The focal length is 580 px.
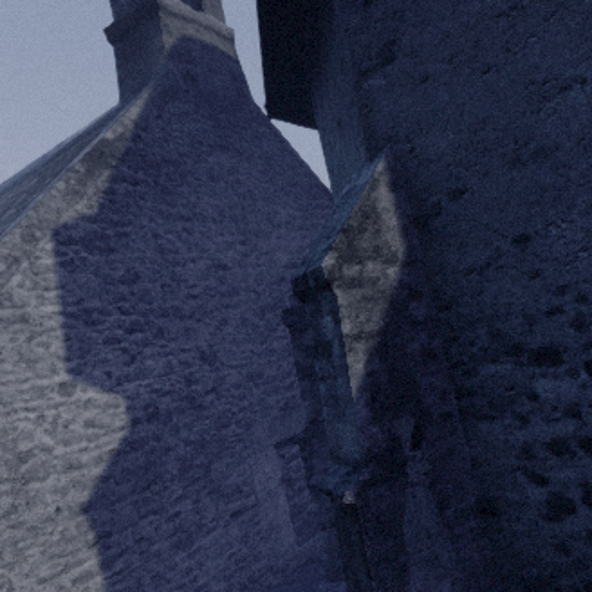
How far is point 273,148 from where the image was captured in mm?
11580

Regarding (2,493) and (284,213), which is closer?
(2,493)

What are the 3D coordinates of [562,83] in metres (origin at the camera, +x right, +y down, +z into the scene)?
(2.13, -1.68, 4.48)

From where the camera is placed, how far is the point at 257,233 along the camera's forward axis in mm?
10651

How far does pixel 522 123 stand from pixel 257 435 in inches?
255

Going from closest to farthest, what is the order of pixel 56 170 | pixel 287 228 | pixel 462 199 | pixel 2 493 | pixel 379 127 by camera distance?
1. pixel 462 199
2. pixel 379 127
3. pixel 2 493
4. pixel 56 170
5. pixel 287 228

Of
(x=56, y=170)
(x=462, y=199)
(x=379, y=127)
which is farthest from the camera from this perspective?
(x=56, y=170)

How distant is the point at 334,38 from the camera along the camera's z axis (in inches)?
241

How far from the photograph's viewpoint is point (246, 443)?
914 cm

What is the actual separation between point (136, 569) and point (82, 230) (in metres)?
4.26

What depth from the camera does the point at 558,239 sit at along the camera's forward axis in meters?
4.55

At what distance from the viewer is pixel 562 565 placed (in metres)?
4.63

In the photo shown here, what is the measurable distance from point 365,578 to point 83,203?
5804mm

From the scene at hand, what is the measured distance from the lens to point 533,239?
4.67 metres

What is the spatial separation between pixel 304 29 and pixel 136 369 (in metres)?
4.83

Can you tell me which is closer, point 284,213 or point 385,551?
point 385,551

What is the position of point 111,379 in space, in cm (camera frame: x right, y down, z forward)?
(-226, 107, 749)

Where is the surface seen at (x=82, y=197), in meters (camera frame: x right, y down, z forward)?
(-2.69, -1.24, 7.89)

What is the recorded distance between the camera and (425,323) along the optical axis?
204 inches

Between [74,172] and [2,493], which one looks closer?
[2,493]

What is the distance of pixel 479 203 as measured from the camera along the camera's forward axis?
195 inches

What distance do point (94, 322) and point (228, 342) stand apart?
2360 mm

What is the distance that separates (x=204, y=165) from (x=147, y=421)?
14.6 feet
